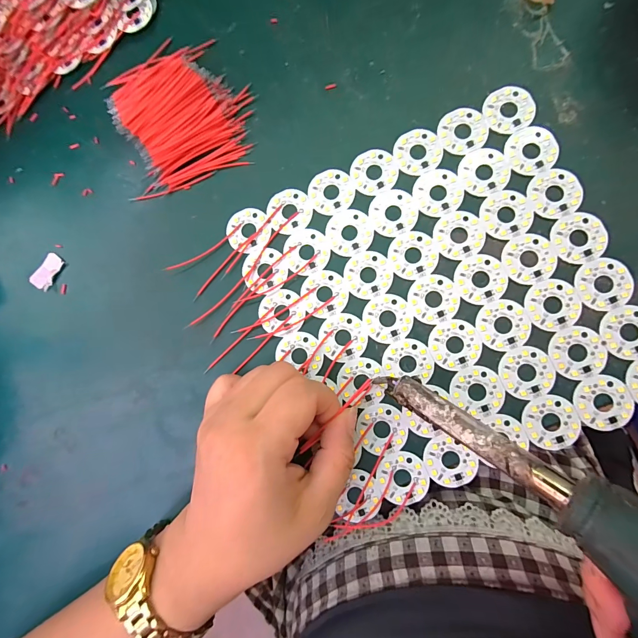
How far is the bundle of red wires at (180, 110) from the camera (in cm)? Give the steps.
Edges: (166, 40), (206, 179)
Physical size: about 10.1 cm
Size in the image = sqrt((206 - 166)^2 + (179 - 40)^2) = 145 px
Focal length: about 340 px
Distance from the camera = focal length * physical size / size in the image = 340 * 10.1 / 145 = 23.7 cm
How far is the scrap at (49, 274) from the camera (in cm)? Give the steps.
Edges: (60, 257), (35, 288)
Physical size: about 2.9 cm
Size in the image = sqrt((60 - 35)^2 + (288 - 257)^2) = 40 px
Distance from the camera = focal length * physical size / size in the image = 340 * 2.9 / 40 = 24.6 cm
